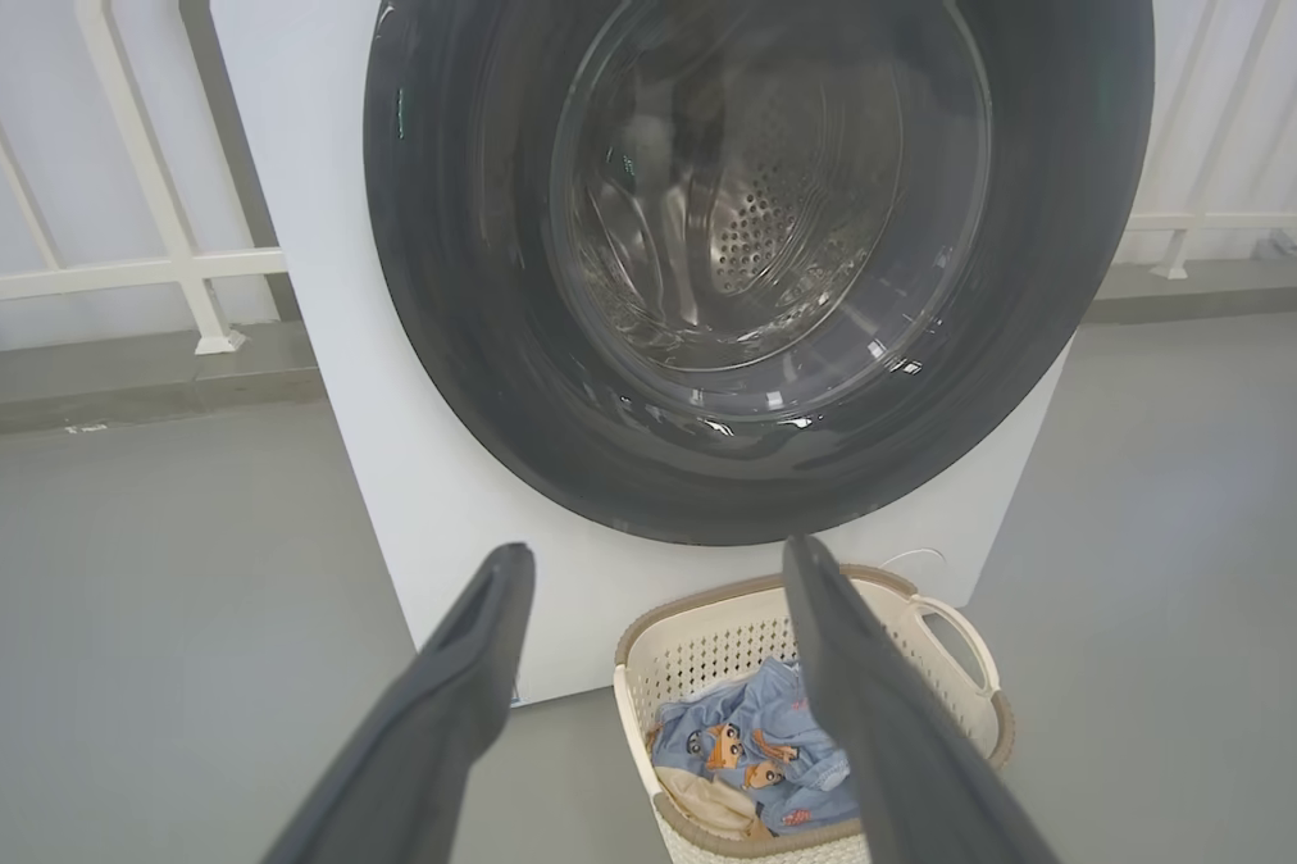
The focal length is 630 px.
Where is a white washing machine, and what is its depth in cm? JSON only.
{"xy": [701, 235], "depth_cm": 44.9}
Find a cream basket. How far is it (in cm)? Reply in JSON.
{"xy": [701, 642], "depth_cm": 58.1}
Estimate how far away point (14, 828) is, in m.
0.492
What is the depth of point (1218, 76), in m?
1.172
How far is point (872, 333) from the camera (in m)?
0.501
